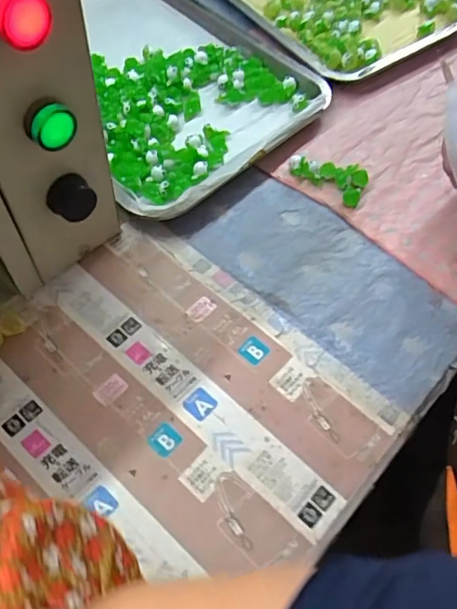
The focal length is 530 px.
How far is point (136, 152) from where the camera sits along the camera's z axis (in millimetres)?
493

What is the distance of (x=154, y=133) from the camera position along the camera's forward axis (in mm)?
500

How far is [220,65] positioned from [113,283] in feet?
0.922

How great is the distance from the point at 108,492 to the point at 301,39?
51.2 cm

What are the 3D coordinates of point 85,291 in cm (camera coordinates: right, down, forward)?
(-11.9, -1.1, 43.5)

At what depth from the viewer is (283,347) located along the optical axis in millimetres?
413

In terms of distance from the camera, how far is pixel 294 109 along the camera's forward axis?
0.547m

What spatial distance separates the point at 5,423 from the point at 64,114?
215 millimetres

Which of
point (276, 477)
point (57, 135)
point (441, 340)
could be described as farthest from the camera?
point (441, 340)

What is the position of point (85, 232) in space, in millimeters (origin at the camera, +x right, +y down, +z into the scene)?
(-119, -60, 436)

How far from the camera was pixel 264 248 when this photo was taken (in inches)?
18.16

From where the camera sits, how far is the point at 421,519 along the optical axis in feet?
1.436

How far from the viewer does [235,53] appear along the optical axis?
0.570 meters

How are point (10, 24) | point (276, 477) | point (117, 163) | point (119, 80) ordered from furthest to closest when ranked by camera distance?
point (119, 80), point (117, 163), point (276, 477), point (10, 24)

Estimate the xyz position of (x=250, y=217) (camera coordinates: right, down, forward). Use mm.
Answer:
(20, -79, 476)

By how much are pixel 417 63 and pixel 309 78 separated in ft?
0.451

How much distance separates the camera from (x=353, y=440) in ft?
1.249

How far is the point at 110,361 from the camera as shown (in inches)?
15.81

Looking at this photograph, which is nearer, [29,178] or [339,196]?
[29,178]

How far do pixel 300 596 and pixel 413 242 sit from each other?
0.389 m

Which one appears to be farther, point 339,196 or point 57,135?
point 339,196

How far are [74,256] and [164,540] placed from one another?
237mm
